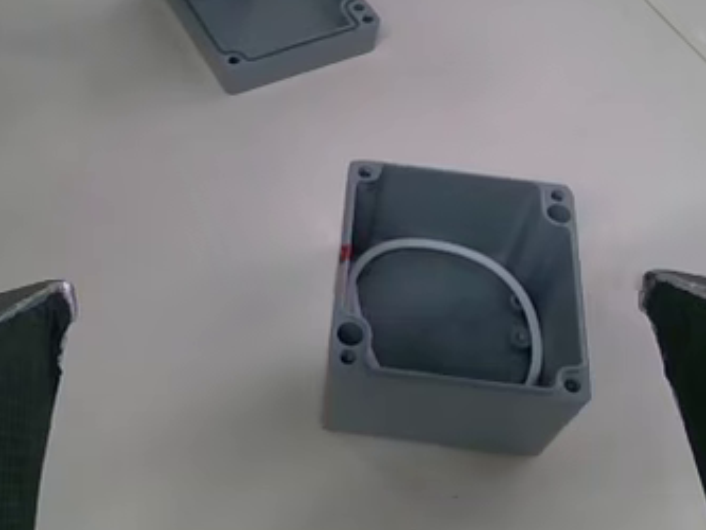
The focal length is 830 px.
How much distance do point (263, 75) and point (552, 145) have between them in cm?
11.7

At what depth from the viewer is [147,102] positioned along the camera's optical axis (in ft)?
1.065

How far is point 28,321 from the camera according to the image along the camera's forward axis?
0.281 feet

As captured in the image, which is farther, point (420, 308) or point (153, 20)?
point (153, 20)

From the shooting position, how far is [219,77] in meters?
0.331

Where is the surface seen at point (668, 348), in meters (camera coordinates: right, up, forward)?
(0.038, -0.010, 0.102)

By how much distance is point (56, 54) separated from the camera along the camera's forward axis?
334 millimetres

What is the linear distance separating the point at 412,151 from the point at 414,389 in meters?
0.125

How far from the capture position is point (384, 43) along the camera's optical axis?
35.4 cm

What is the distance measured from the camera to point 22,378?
0.083 metres

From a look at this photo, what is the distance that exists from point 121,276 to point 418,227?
0.101 m

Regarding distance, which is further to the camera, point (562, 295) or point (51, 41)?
point (51, 41)

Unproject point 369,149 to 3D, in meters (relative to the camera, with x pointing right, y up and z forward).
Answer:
(0.006, 0.045, 0.320)

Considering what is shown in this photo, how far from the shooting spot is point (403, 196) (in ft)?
0.842

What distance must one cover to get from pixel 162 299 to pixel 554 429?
0.130 m

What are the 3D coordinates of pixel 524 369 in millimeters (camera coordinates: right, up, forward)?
(49, -30, 241)

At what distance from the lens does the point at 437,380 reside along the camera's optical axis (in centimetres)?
21.6

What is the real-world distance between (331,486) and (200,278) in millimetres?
84

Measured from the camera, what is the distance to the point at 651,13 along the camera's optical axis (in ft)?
1.240

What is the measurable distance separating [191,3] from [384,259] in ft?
0.535

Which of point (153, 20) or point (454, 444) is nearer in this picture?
point (454, 444)
